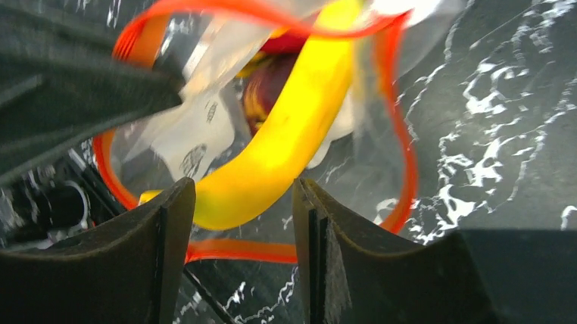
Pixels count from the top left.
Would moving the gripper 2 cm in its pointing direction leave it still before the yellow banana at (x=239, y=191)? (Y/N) N
